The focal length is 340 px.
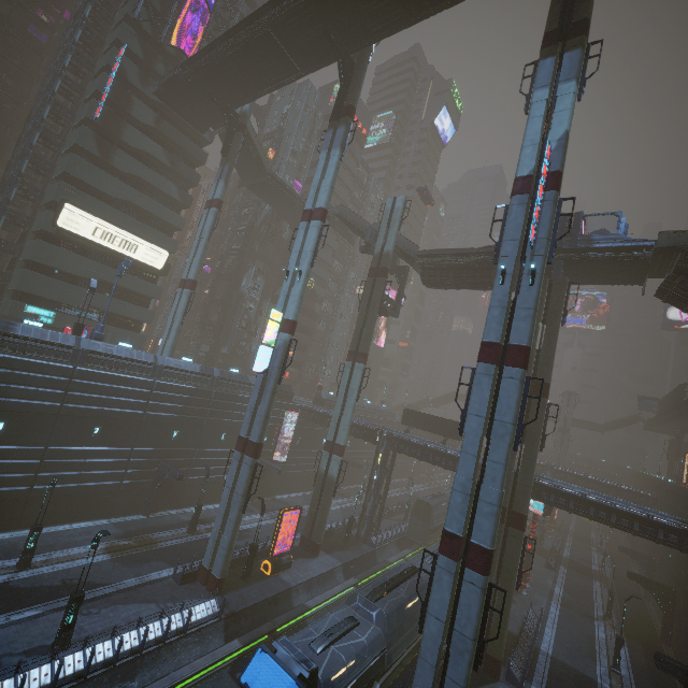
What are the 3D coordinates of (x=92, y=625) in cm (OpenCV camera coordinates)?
(-1327, 1486, 1819)

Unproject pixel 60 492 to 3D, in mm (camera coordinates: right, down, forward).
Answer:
(-21306, 11199, 25875)

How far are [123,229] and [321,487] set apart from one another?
33.8m

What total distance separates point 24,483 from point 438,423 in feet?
123

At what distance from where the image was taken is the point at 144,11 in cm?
3625

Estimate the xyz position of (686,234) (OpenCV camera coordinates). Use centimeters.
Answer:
(2309, -736, 2320)

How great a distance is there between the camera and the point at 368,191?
69.6 meters

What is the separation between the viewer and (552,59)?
18688 mm

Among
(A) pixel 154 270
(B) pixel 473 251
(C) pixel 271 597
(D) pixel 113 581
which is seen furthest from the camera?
(A) pixel 154 270

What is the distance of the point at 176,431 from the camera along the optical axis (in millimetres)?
32625

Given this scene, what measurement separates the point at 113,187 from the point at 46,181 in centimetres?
720

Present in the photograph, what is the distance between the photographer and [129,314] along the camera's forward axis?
38.7 m

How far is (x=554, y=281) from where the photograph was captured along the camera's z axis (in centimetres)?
2552

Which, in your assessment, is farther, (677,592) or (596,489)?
(596,489)

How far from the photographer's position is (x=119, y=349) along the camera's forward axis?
28641 mm

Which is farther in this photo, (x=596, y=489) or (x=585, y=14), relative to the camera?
(x=596, y=489)

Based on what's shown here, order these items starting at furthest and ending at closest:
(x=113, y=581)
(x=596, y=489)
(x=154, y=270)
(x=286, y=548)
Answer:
(x=596, y=489) > (x=154, y=270) > (x=286, y=548) > (x=113, y=581)

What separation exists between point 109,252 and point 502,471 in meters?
41.2

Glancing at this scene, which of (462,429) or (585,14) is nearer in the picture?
(462,429)

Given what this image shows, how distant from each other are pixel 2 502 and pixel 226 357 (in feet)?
95.1

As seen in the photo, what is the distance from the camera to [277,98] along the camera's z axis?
58.4m

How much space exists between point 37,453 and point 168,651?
16.4m

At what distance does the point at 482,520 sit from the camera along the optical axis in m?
15.0
